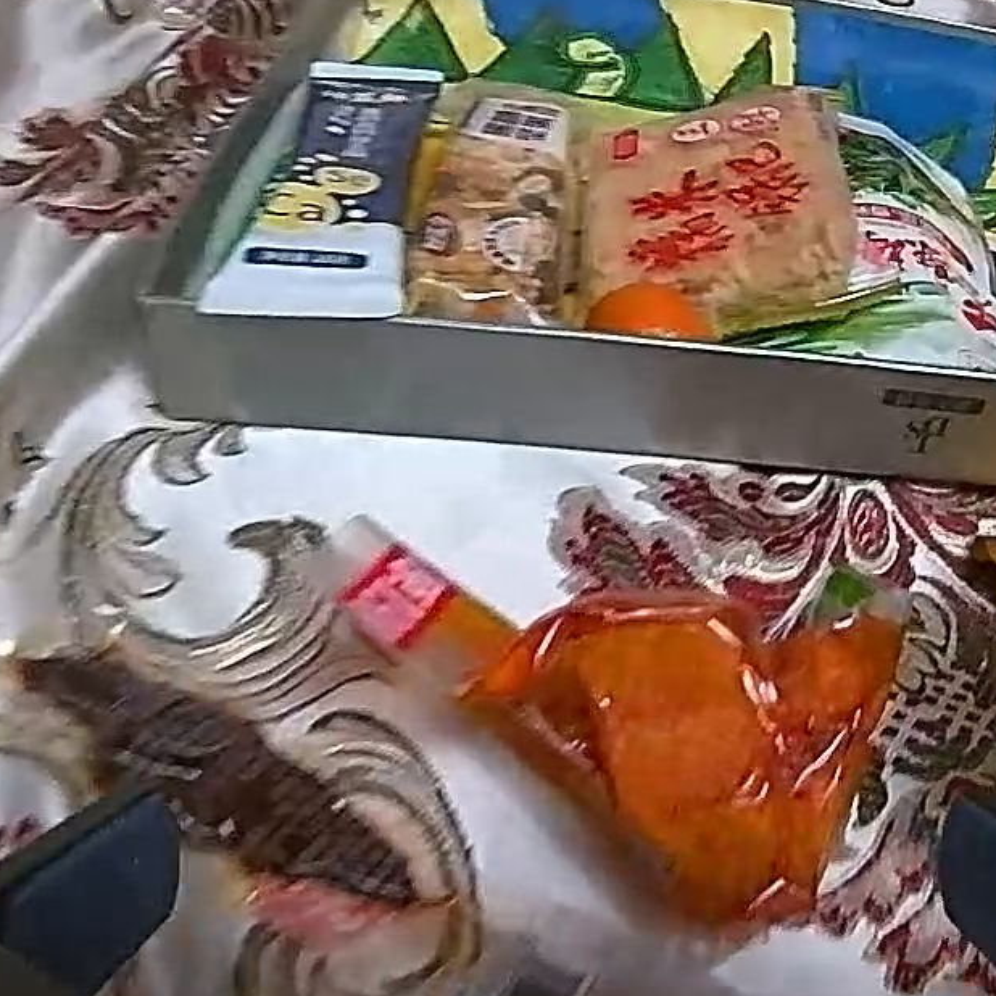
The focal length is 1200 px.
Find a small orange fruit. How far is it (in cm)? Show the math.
Pixel: (645, 308)
Opposite edges: (594, 305), (703, 313)
Apparent size = sqrt((703 - 594)^2 + (313 - 305)^2) = 109 px
Physical size: about 2.6 cm
Distance from the camera = focal length * physical size / apparent size = 1200 * 2.6 / 109 = 28.6 cm
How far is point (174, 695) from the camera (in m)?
0.216
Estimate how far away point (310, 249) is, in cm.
27.0
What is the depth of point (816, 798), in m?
0.197
